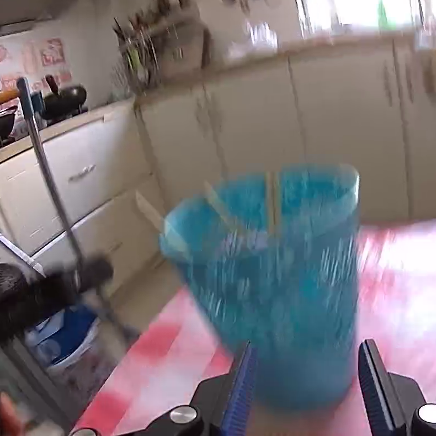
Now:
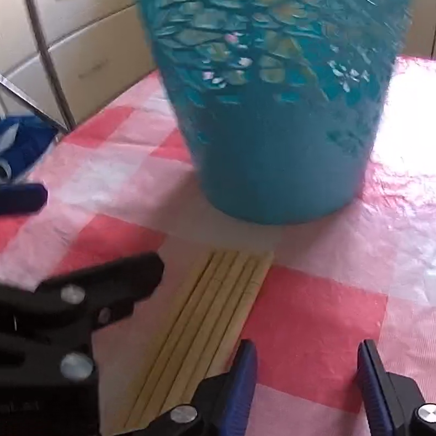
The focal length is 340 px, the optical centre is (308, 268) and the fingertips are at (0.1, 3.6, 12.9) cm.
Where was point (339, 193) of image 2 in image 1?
[342, 374]
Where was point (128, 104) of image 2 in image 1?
[175, 321]
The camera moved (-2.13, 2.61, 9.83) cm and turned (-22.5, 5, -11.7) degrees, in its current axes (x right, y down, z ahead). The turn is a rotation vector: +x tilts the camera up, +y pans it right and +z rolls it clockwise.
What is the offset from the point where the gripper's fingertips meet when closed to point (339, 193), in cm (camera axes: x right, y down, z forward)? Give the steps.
Same point in image 1: (342, 374)
Lens distortion: too large to triangulate
Depth: about 16.0 cm
Right of the camera = (x - centre x) * depth / focal length = (339 - 308) * 16.0 / 340 = 1.5 cm
Down from the camera = (y - centre y) * depth / focal length = (193 - 268) * 16.0 / 340 = -3.5 cm
Offset = (right, down, depth) - fingertips = (1.5, -3.5, 16.0) - (0.1, 3.6, 12.9) = (1.4, -7.1, 3.1) cm
Between the fingers? no
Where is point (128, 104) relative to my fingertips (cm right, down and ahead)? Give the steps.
Same point in image 1: (175, 321)
Lens distortion: too large to triangulate
Depth: about 23.9 cm
Right of the camera: about -15.6 cm
Down from the camera: about -14.2 cm
Offset = (right, down, depth) - fingertips = (-15.6, -14.2, 23.9) - (0.1, 3.6, 12.9) = (-15.7, -17.8, 11.0) cm
Between the fingers? no
